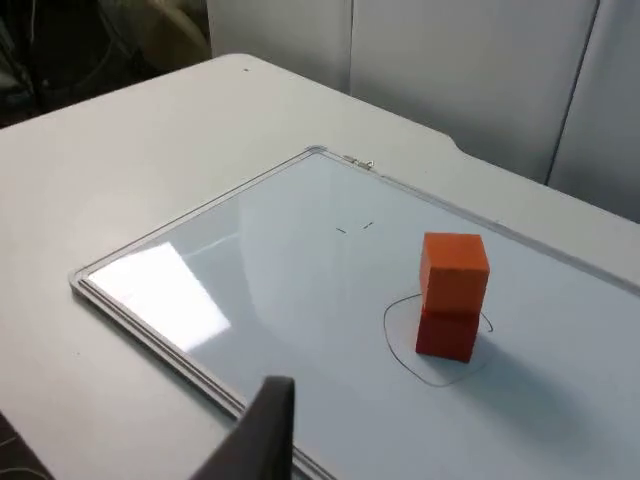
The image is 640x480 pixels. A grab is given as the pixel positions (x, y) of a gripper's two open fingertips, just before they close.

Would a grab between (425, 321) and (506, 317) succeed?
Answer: No

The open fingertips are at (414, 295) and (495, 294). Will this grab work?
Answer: Yes

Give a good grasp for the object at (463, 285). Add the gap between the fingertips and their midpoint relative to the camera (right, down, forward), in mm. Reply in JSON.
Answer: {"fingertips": [[409, 276], [493, 282]], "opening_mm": 71, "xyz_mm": [115, 19, 531]}

